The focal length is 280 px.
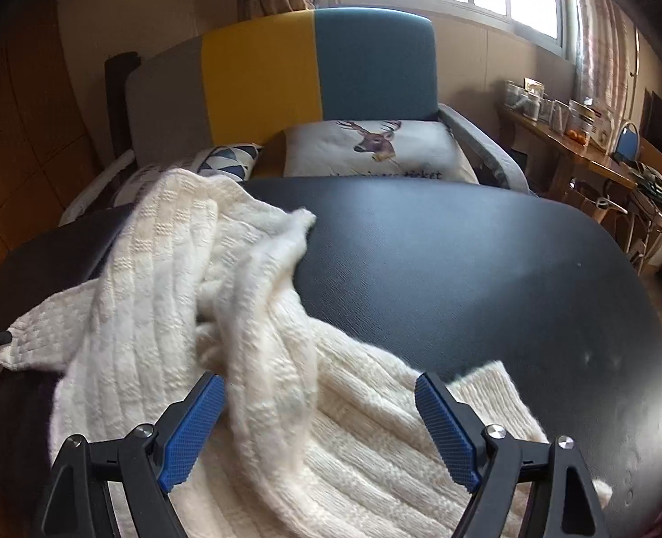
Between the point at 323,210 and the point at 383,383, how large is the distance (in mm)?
231

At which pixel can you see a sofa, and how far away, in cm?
[306,73], 71.0 cm

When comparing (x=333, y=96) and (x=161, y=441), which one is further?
(x=333, y=96)

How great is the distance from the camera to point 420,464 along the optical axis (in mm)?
133

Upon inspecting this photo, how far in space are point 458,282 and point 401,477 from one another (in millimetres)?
186

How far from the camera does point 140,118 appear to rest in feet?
2.504

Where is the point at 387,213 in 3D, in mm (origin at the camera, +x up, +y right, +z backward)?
(70, 70, -333)

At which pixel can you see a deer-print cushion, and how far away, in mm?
[374, 148], 656 mm

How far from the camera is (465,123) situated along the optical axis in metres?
0.656

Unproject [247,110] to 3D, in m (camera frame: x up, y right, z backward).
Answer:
(0.535, -0.268, -0.781)

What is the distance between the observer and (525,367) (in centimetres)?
18.3

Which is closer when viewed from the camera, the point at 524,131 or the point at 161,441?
the point at 161,441

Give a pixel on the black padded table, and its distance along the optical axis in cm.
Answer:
(459, 261), 27.1 cm

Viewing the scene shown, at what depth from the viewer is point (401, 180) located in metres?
0.391

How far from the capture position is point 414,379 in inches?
6.86

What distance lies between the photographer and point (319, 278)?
0.264 metres

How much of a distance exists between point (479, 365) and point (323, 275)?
165mm

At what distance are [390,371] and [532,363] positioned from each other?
0.451 ft

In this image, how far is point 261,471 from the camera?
0.106 metres

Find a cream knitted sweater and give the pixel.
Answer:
(253, 323)

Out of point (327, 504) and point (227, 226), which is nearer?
point (327, 504)
